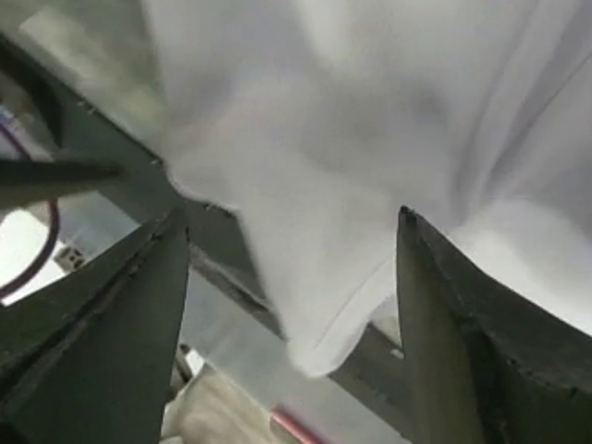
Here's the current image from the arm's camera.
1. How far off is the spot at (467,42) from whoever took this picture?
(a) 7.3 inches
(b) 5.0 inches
b
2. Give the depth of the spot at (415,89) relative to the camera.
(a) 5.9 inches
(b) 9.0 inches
a
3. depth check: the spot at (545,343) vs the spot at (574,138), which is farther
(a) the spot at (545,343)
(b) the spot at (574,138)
b
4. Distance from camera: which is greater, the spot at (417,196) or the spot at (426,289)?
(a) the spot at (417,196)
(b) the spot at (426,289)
a
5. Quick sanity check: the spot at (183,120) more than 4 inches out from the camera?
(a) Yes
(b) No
a
